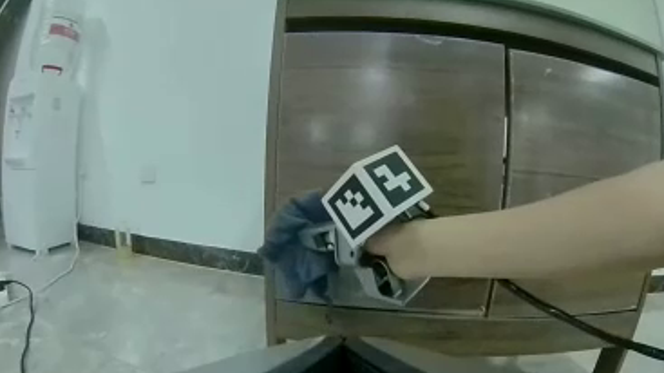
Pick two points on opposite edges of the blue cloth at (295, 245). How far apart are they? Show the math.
True span ≈ 14.5 cm
Edges: (290, 200), (302, 297)
Span in pixels = √((302 - 290)² + (297 - 200)²) = 98 px
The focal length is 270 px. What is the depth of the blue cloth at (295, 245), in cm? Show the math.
Distance from the camera = focal length × true span / span in pixels = 270 × 14.5 / 98 = 39.9 cm
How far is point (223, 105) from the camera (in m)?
0.961
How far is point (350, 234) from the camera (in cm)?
28.1
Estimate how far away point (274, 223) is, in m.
0.391
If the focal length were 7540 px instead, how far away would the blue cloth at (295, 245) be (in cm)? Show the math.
Distance from the camera = focal length × true span / span in pixels = 7540 × 14.5 / 98 = 1115.6 cm
